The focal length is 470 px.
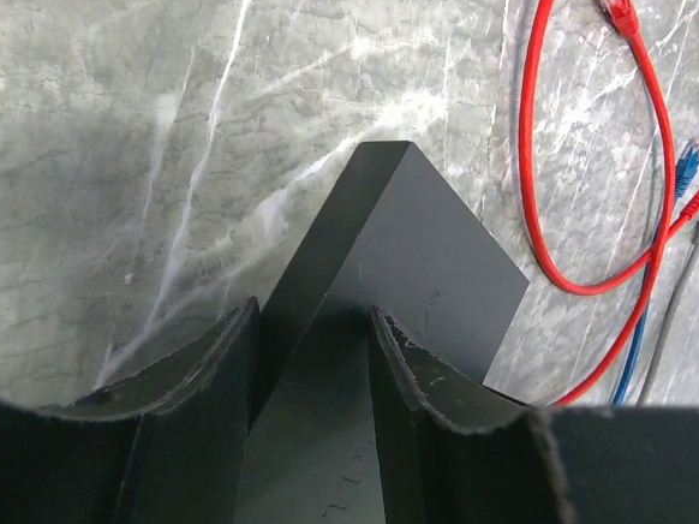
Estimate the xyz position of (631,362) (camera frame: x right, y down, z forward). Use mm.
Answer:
(222, 79, 375)

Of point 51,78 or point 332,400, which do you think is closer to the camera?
point 51,78

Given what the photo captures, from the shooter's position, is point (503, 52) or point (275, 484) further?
point (503, 52)

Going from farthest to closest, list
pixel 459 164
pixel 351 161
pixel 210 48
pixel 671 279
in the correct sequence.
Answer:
pixel 671 279
pixel 459 164
pixel 351 161
pixel 210 48

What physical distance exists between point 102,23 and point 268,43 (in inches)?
1.83

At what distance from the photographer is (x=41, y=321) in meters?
0.115

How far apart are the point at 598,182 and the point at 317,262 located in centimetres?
22.3

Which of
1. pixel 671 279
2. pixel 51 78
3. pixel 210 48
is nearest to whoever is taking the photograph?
pixel 51 78

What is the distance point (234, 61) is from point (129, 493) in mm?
117

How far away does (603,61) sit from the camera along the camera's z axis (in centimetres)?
27.1

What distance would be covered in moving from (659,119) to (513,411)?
0.337 m

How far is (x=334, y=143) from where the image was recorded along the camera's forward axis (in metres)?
0.162

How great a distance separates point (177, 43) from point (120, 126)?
0.090ft

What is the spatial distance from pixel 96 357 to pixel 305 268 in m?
0.065

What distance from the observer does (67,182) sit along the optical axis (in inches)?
4.47

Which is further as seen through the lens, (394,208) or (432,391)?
(394,208)

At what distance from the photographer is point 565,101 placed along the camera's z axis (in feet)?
0.825

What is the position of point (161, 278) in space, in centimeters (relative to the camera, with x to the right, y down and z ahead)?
(-5.4, 0.5, 13.3)

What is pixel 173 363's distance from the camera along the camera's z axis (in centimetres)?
9.4

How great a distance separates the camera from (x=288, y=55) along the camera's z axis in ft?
0.477

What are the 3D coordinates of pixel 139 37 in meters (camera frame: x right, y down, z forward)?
(-0.054, -0.058, 0.118)

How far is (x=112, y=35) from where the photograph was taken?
0.114 m

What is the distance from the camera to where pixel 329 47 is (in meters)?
0.154
